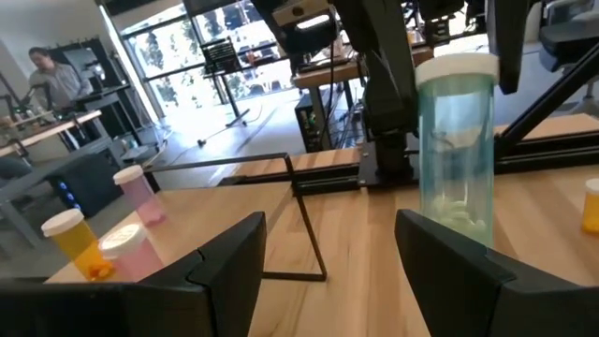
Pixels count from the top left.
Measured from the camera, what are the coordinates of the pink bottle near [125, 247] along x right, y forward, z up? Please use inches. (-4.2, 7.2, -1.8)
